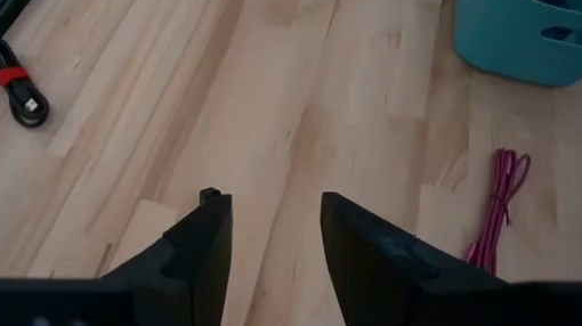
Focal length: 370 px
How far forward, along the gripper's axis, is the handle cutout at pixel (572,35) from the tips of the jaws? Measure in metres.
Along where the gripper points, the separation between its tips and the handle cutout at pixel (572,35) is 0.30 metres.
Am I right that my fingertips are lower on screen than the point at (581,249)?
No.
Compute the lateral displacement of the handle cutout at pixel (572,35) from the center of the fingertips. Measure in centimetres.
The sideways correction needed to align the end effector with the handle cutout at pixel (572,35) is 32 centimetres to the right.
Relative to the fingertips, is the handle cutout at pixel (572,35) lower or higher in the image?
The handle cutout at pixel (572,35) is higher in the image.
